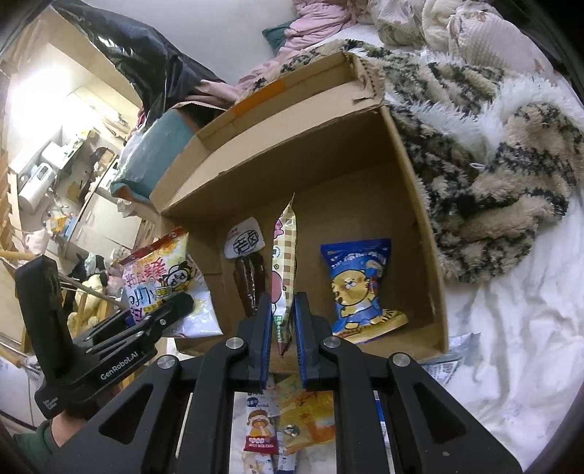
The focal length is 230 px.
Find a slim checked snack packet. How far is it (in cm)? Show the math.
Pixel: (285, 261)
Edge pixels: (271, 275), (295, 276)
Size in pixels = √((295 − 271)² + (276 − 275)²) = 24 px
Actual size ≈ 1.2 cm
Distance = focal length × actual size ÷ size in pixels = 230 × 1.2 ÷ 24 = 11.5 cm
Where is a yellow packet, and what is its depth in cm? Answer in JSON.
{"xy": [310, 416], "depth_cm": 16.1}
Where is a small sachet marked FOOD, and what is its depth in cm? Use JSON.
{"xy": [260, 427], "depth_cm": 19.6}
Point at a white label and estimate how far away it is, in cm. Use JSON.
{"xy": [244, 238], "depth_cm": 30.7}
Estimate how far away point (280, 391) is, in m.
0.200
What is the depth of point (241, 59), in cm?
111.7
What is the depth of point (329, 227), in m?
0.253
